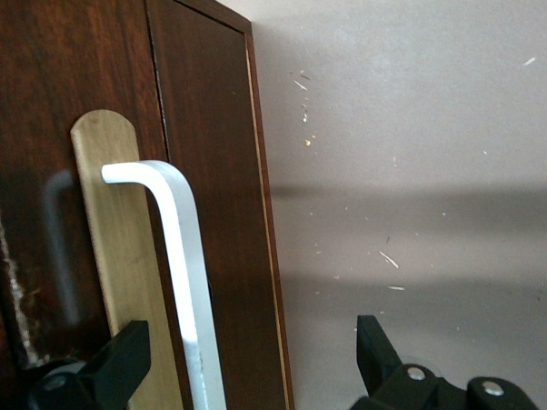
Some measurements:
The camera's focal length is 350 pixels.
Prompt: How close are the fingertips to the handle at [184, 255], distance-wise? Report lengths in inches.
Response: 2.3

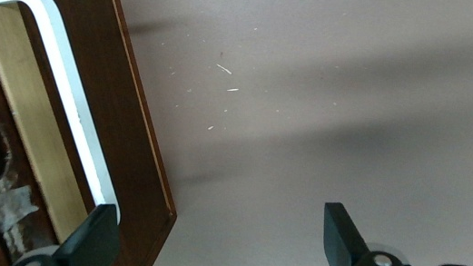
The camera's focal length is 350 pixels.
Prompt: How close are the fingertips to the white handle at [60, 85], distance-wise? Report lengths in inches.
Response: 4.7

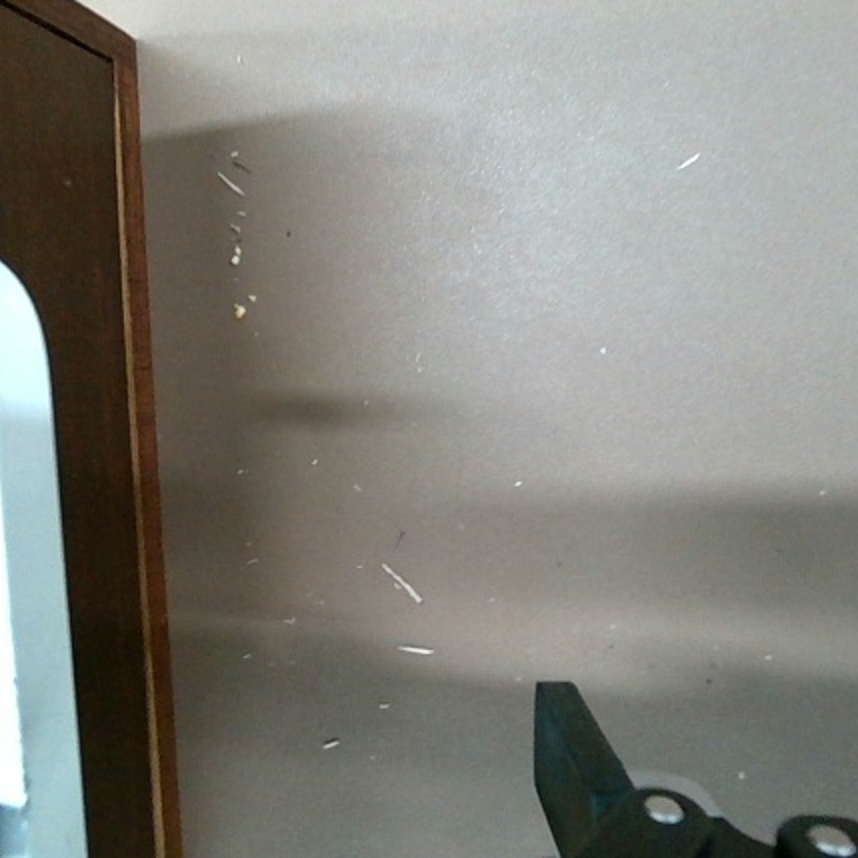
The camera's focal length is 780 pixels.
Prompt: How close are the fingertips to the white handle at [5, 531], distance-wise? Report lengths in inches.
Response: 3.4

